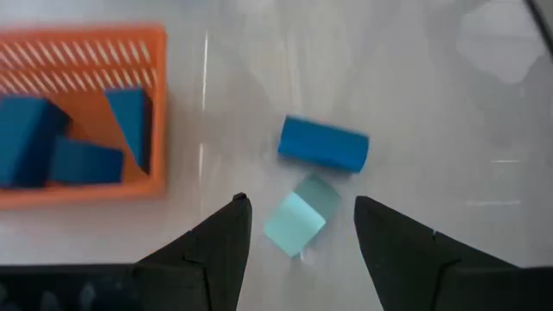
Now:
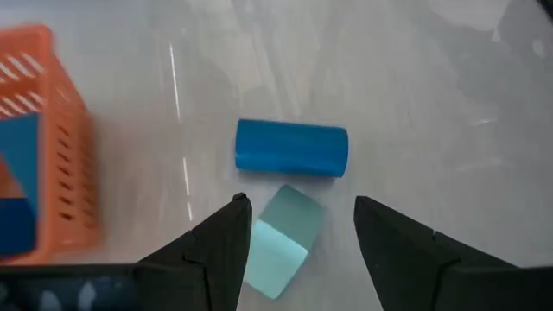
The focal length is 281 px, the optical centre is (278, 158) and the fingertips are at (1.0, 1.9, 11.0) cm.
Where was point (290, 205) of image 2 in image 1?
[315, 189]
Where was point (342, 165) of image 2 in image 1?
[360, 164]
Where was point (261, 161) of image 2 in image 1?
[298, 151]
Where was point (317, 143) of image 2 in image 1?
[344, 144]
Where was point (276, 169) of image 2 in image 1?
[310, 159]
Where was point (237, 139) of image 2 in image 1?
[283, 133]
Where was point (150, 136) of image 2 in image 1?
[211, 117]
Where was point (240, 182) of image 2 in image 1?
[278, 165]
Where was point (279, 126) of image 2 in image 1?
[317, 127]
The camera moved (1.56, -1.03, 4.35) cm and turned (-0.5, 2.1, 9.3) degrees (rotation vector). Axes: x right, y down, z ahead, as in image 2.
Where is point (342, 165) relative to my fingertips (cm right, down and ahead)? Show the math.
In image 1: (360, 164)
Lens distortion: small
Corrected for the turn = (360, 164) rotated by (0.5, -2.1, -9.3) degrees = (349, 149)
Shift in y = 149 − 165 = -16 px
Pixels from centre = 149 − 158 = -9 px
Depth = (focal length × move down − pixels from centre × move ahead) ÷ shift = (281 × (-1.03) − (-9) × 4.35) ÷ (-16) = (-289.43 − (-39.15)) ÷ (-16) = -250.28 ÷ (-16) = 15.6 cm
Right of the camera = (x − centre x) × depth ÷ focal length = (342 − 278) × 15.6 ÷ 281 = 3.6 cm
Down from the camera = (y − centre y) × depth ÷ focal length = (165 − 158) × 15.6 ÷ 281 = 0.4 cm
Offset = (right, down, depth) − fingertips = (3.6, 0.4, 15.6) − (1.0, 1.9, 11.0) = (2.6, -1.5, 4.6) cm
Between the fingers? no
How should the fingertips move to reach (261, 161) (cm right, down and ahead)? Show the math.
In image 1: (298, 151)
Lens distortion: small
Corrected for the turn = (298, 151) rotated by (0.5, -2.1, -9.3) degrees = (286, 146)
Shift in x = 286 − 261 = 25 px
Pixels from centre = 286 − 278 = 8 px
Depth = (focal length × move right − pixels from centre × move ahead) ÷ shift = (281 × 1.56 − 8 × 4.35) ÷ 25 = (438.36 − 34.8) ÷ 25 = 403.56 ÷ 25 = 16.1 cm
Right of the camera = (x − centre x) × depth ÷ focal length = (261 − 278) × 16.1 ÷ 281 = -1.0 cm
Down from the camera = (y − centre y) × depth ÷ focal length = (161 − 158) × 16.1 ÷ 281 = 0.2 cm
Offset = (right, down, depth) − fingertips = (-1.0, 0.2, 16.1) − (1.0, 1.9, 11.0) = (-2.0, -1.7, 5.1) cm
Between the fingers? no
